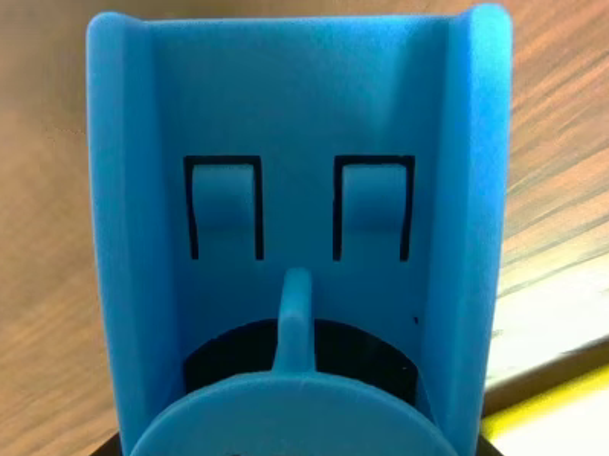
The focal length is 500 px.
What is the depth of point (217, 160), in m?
0.075
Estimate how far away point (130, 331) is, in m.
0.069
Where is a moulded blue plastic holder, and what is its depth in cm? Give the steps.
Pixel: (299, 136)
Endpoints: (99, 284), (496, 276)
Span in pixels = √((496 - 99)² + (284 - 276)²) = 397 px
Actual span ≈ 5.2 cm
Distance = focal length × actual span / span in pixels = 500 × 5.2 / 397 = 6.5 cm
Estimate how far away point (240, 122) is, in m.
0.073
